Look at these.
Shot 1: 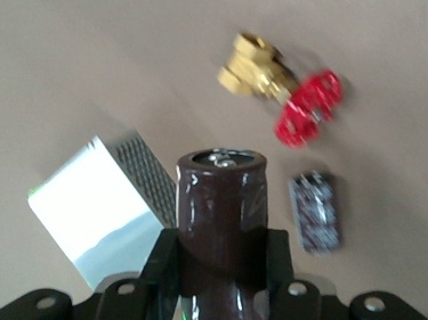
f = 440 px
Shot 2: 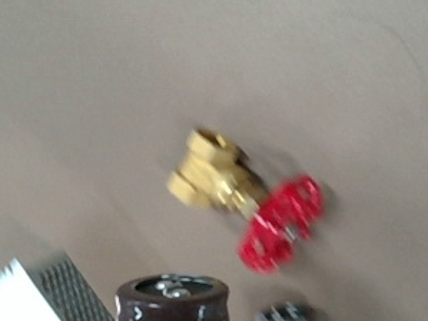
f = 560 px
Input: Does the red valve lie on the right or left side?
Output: right
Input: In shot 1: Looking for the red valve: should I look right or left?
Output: right
